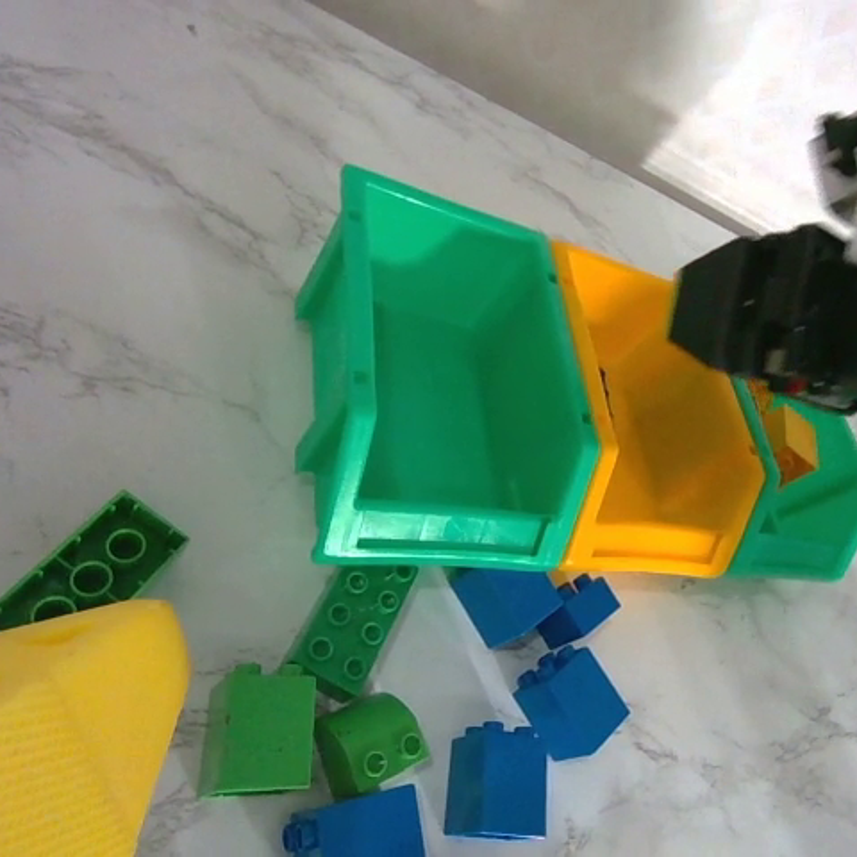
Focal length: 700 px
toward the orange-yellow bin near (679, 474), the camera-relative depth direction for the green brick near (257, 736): farther
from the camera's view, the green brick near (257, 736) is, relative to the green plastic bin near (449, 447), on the left.
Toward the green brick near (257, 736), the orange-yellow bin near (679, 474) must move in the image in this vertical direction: down.
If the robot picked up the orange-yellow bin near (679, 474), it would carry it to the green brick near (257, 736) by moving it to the left in the frame.
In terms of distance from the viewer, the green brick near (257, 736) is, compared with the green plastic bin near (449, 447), closer.
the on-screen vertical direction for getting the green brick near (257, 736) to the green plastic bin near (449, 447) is up
